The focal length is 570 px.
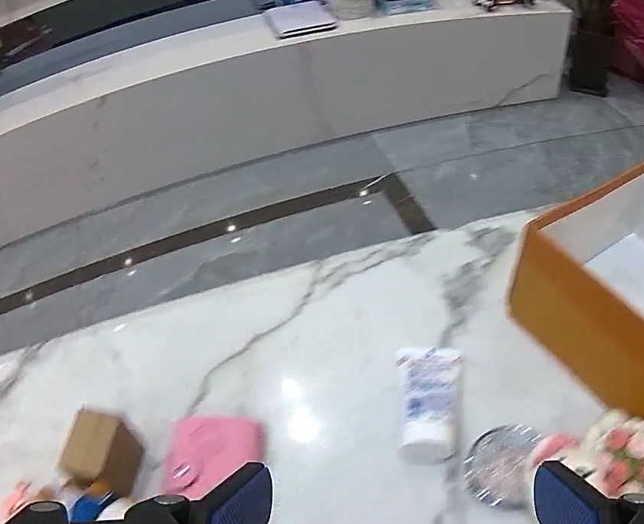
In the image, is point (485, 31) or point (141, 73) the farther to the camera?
point (485, 31)

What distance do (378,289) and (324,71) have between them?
904 millimetres

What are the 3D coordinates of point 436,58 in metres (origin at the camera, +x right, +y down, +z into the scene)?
(0.275, -0.527, 1.370)

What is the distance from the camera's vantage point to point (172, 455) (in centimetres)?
42.4

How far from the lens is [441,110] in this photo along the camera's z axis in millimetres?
1480

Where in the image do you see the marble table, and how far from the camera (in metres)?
(326, 316), 0.532 metres

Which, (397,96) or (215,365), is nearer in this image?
(215,365)

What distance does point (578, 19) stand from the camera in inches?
58.91

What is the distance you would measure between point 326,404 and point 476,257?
0.224 m

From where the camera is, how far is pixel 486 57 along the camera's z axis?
140.2 centimetres

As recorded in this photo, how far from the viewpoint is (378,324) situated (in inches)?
20.38

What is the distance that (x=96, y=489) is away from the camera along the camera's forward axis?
37.0cm

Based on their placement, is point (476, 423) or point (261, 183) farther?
point (261, 183)

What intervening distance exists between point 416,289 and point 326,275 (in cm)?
9.2

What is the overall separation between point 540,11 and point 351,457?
1.368m

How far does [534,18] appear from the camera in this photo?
4.439 ft

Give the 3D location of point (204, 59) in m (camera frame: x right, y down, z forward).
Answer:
(-0.276, -0.462, 1.223)

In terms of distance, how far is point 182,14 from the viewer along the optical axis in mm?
1406
